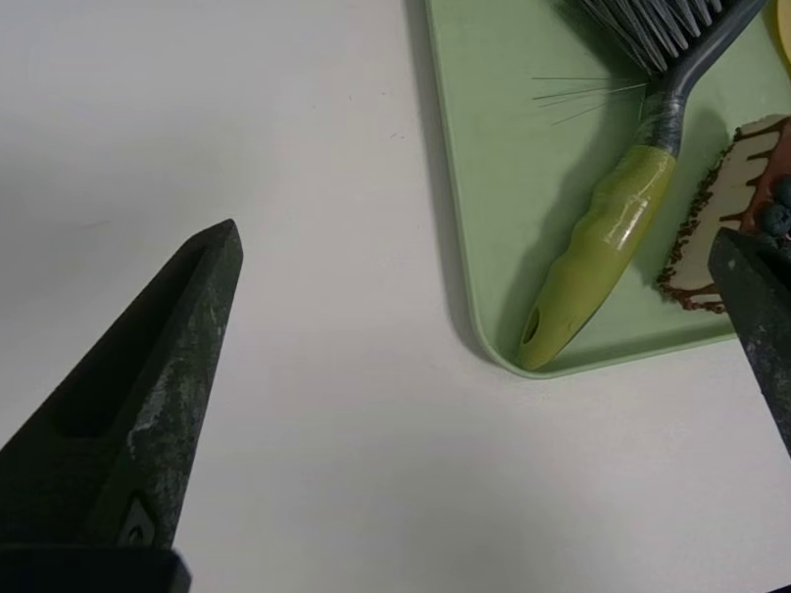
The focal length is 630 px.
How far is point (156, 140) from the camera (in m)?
0.26
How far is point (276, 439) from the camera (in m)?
0.27
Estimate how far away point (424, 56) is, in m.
0.29
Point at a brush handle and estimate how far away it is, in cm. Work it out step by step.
Pixel: (584, 272)
Edges: (529, 370), (685, 100)
Size in the image = √((685 − 529)² + (370 − 100)²) = 312 px
Physical size ≈ 14.4 cm
Depth = focal length × physical size / size in the image = 630 × 14.4 / 312 = 29.1 cm
